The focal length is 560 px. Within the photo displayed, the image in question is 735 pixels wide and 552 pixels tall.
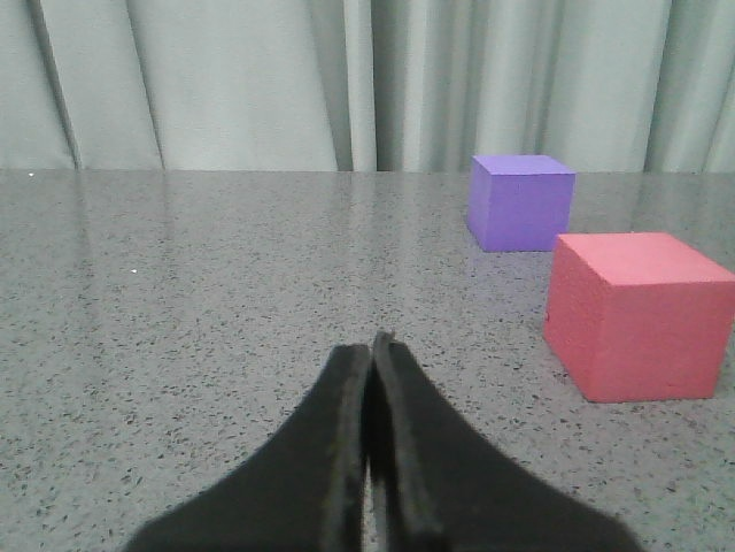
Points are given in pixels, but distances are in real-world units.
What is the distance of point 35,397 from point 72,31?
1.488 ft

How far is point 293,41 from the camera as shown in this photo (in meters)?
0.594

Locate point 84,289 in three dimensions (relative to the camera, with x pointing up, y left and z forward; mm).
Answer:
(-25, 180, 360)

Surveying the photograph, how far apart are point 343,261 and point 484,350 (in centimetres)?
14.1

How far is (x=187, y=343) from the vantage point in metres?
0.301

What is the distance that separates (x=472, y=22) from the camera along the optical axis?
24.52 inches

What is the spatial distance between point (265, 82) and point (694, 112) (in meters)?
0.470

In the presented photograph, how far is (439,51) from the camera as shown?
62.2 centimetres

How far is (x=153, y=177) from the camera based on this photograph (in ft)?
1.997

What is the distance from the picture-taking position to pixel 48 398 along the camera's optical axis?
0.256 meters

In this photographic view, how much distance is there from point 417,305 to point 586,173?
39.3 cm

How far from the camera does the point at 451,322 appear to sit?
0.321 m

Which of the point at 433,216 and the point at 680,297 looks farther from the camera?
the point at 433,216

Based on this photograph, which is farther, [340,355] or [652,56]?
[652,56]

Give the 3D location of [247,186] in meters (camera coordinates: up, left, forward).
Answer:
(0.065, 0.124, 0.578)

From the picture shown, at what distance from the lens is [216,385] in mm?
265

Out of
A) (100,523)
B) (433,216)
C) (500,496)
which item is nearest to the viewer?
(500,496)

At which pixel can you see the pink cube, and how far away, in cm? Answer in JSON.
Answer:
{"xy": [634, 313], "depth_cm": 23.8}
